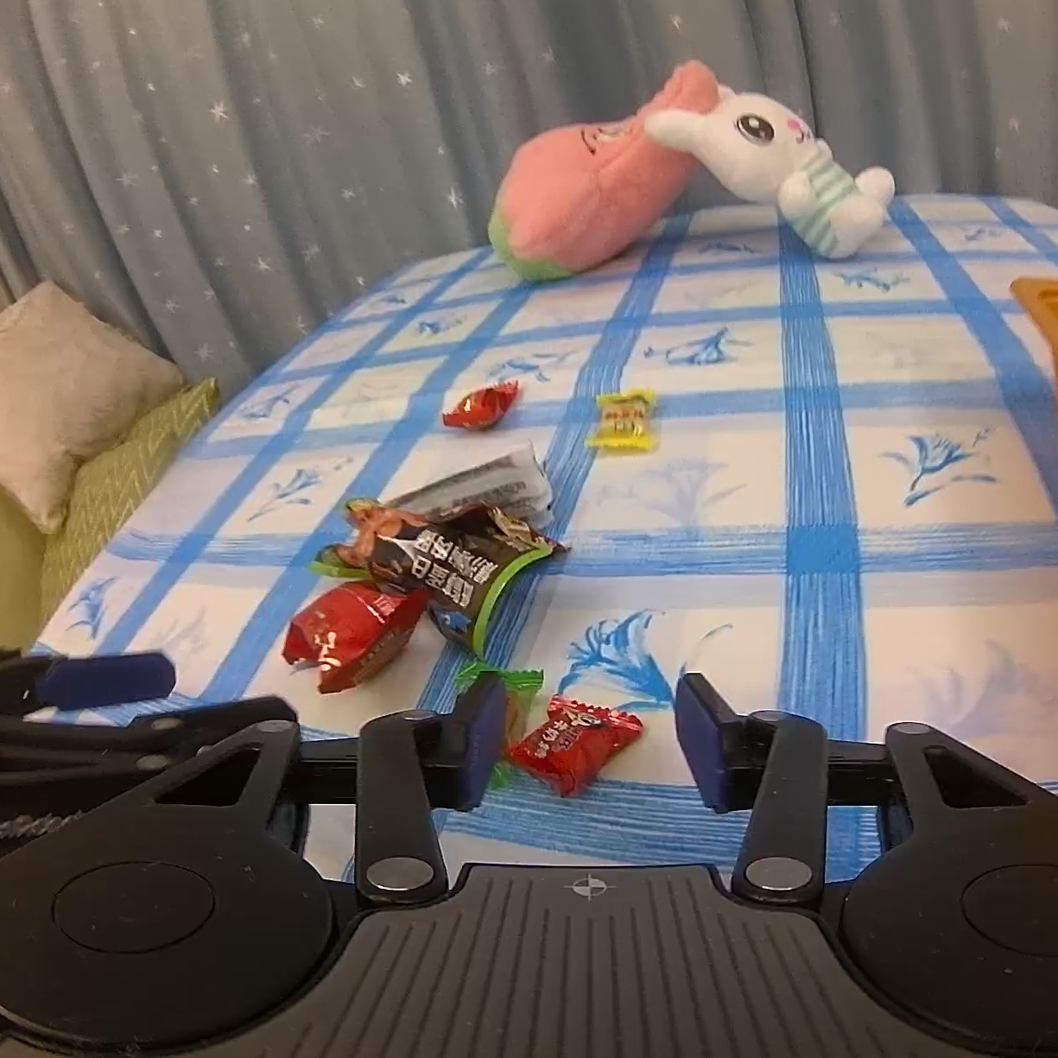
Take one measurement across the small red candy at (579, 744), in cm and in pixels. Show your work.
True size ~ 2.3 cm
Edges: (545, 714), (605, 767)
Size in the image = sqrt((605 - 545)**2 + (767 - 714)**2) = 80 px
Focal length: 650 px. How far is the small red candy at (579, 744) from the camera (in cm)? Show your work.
Distance from the camera = focal length * true size / size in the image = 650 * 2.3 / 80 = 18.7 cm
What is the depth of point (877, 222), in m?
0.393
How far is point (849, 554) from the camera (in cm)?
22.4
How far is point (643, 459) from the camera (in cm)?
29.8
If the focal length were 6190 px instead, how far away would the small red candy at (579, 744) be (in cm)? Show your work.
Distance from the camera = focal length * true size / size in the image = 6190 * 2.3 / 80 = 178.0 cm
